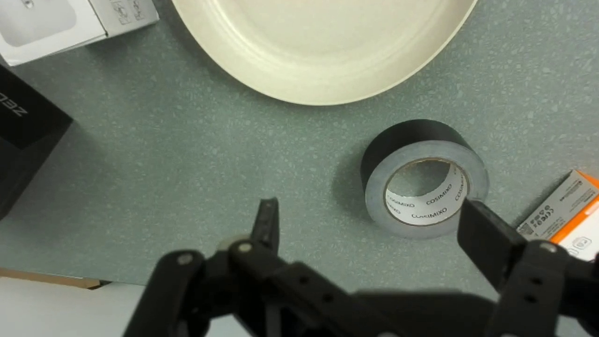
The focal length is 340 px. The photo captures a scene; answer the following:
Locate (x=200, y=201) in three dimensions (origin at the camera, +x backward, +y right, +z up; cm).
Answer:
(-42.7, -12.5, -3.9)

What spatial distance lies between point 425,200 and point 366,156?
3.49 inches

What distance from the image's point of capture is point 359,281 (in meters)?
0.48

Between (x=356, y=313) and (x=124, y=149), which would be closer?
(x=356, y=313)

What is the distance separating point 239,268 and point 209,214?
1.132 feet

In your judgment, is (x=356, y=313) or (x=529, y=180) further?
(x=529, y=180)

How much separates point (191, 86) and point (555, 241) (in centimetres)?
41.2

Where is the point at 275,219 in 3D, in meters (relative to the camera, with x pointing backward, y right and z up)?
(-0.146, -0.011, -0.021)

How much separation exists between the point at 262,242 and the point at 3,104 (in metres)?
0.35

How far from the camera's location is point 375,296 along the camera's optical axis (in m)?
0.10

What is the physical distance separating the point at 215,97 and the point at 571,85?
0.35 meters

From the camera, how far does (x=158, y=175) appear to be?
1.353 ft

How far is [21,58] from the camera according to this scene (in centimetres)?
25.3

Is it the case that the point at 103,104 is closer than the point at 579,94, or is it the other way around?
the point at 579,94

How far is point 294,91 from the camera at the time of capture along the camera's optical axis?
1.047 feet

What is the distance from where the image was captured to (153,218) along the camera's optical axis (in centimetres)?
44.7

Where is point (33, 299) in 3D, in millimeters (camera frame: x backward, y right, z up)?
(-714, -555, -270)

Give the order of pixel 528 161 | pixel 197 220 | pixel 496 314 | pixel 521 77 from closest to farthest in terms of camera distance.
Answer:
pixel 496 314 < pixel 521 77 < pixel 528 161 < pixel 197 220

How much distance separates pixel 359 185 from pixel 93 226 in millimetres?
357

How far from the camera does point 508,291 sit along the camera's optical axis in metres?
0.09

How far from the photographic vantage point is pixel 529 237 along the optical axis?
1.279 ft

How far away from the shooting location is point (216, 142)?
15.09 inches

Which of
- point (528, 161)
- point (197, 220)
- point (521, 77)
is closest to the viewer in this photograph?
point (521, 77)
